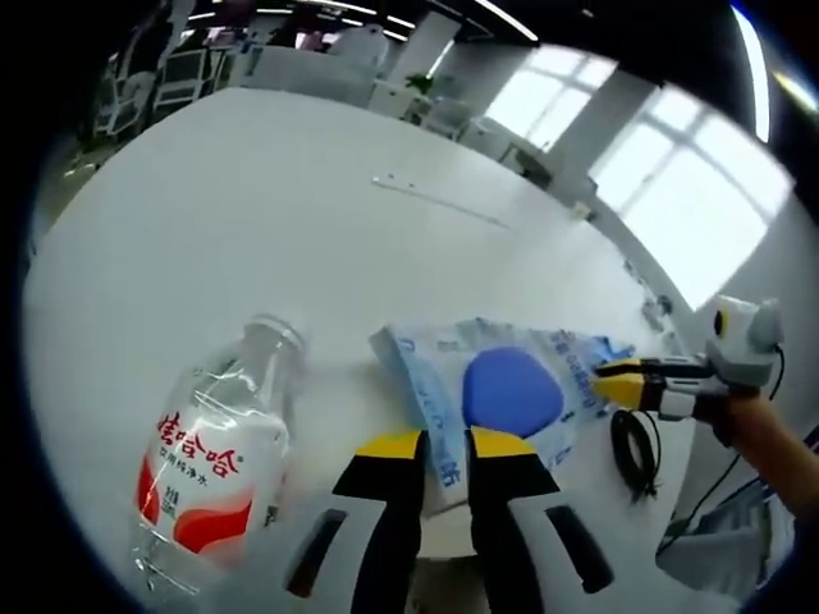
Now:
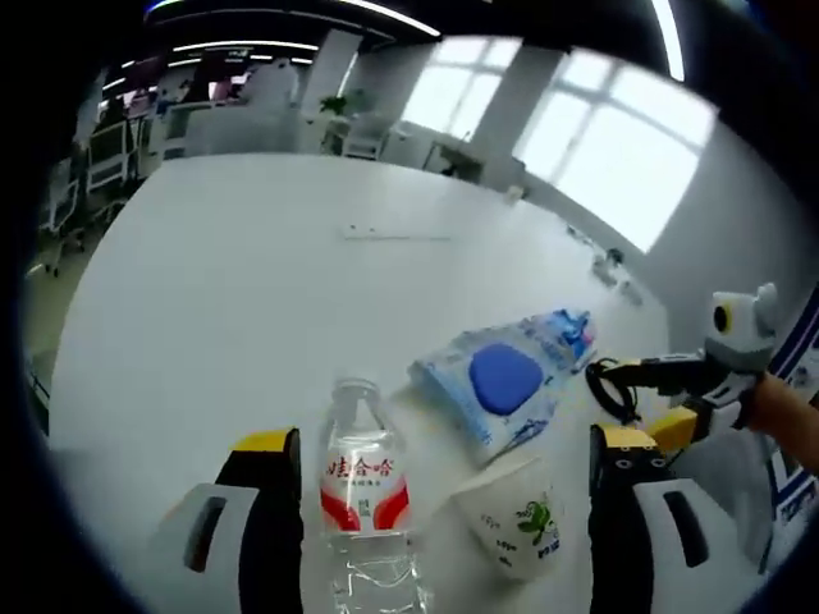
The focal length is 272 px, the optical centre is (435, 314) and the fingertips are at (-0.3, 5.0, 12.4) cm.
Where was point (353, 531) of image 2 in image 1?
[147, 520]
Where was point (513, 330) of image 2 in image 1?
[543, 339]
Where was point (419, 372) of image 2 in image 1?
[386, 347]
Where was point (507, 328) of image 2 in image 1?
[536, 333]
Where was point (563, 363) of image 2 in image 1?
[591, 400]
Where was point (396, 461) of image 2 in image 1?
[250, 461]
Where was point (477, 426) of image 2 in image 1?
[443, 452]
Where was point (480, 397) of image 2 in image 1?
[467, 410]
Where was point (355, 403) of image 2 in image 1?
[267, 356]
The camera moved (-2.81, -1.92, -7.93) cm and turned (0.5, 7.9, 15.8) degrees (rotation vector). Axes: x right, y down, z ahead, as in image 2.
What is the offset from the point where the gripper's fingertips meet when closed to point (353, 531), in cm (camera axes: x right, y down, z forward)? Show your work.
Same point in image 1: (147, 520)
Lens distortion: too large to triangulate
Depth by eye ≈ 9.1 cm
Right of the camera ≈ -3.8 cm
Down from the camera ≈ 10.0 cm
From the fingertips = (right, down, depth) − fingertips = (-3.8, 10.0, 9.1) − (-0.3, 5.0, 12.4) = (-3.5, 5.0, -3.3) cm
Would the fingertips close on that exact spot? no
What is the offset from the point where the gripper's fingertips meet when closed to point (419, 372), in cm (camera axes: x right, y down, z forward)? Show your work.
Same point in image 1: (386, 347)
Lens distortion: small
Corrected for the turn = (386, 347) rotated by (-0.5, -7.9, -15.8) degrees = (358, 368)
Disparity in x = 358 − 419 = -61 px
Pixels from centre = 358 − 435 = -77 px
Depth = (focal length × move right − pixels from centre × move ahead) / disparity = (272 × (-2.81) − (-77) × (-7.93)) / (-61) = (-764.32 − 610.61) / (-61) = -1374.93 / (-61) = 22.5 cm
Right of the camera ≈ -1.4 cm
Down from the camera ≈ 5.0 cm
From the fingertips = (right, down, depth) − fingertips = (-1.4, 5.0, 22.5) − (-0.3, 5.0, 12.4) = (-1.1, 0.0, 10.1) cm
Would the fingertips close on that exact spot? no
